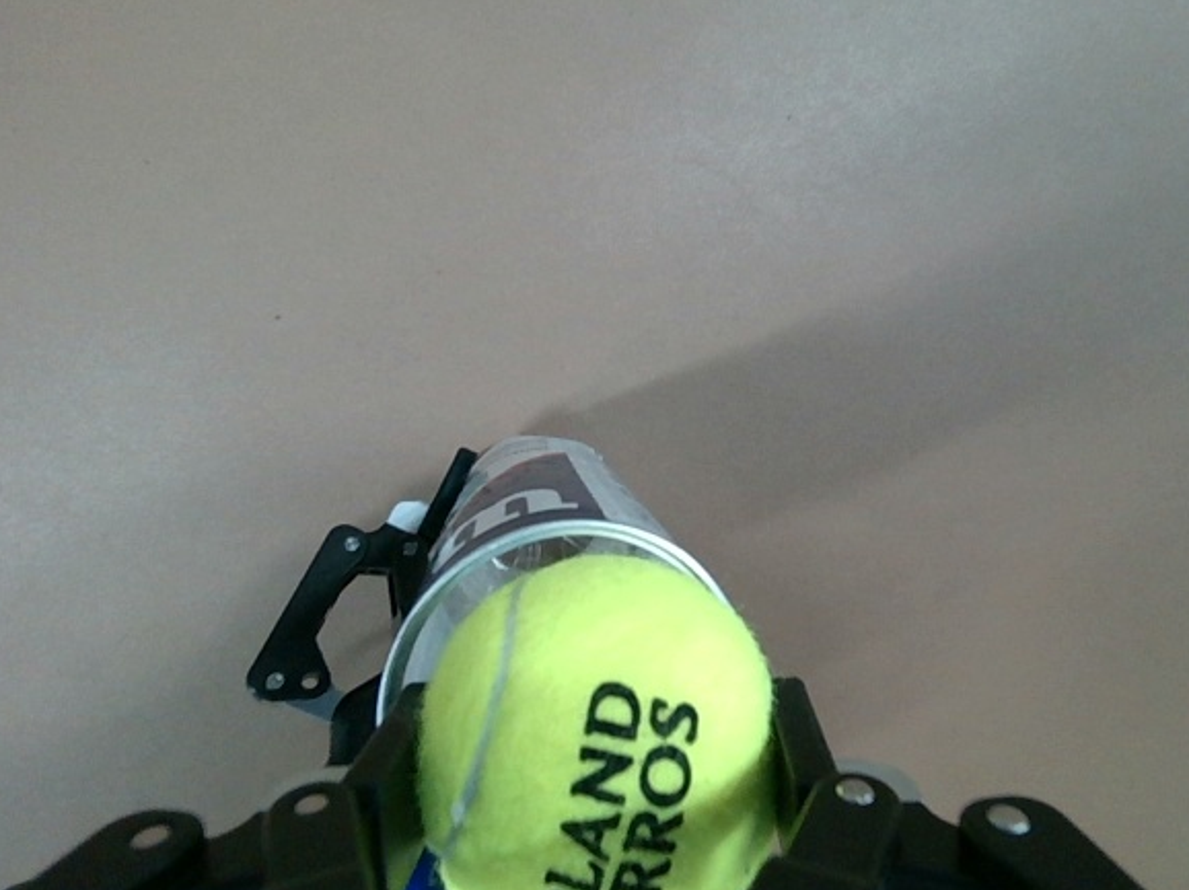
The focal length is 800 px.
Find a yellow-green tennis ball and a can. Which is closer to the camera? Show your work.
Yellow-green tennis ball: pixel (595, 759), depth ≈ 12.3 cm
Can: pixel (535, 523), depth ≈ 17.3 cm
Depths: 12.3 < 17.3
Closer to the camera: yellow-green tennis ball
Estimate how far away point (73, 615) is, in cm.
34.1
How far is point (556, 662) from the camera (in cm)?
13.0
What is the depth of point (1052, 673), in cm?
40.5
